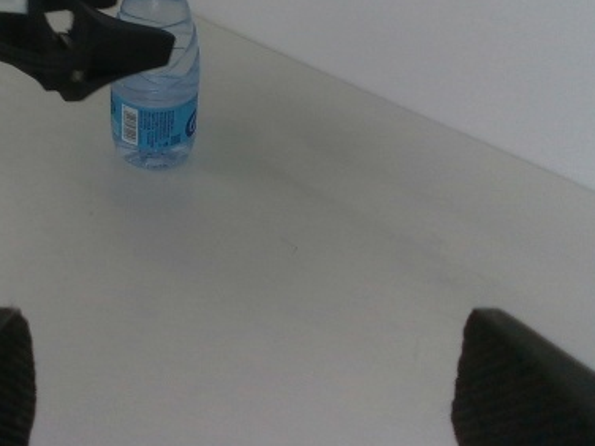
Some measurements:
Tell me the gap between the fingertips and the bottle. [inches] Use a full sentence.
The gap between the jaw tips and the bottle is about 15.2 in.
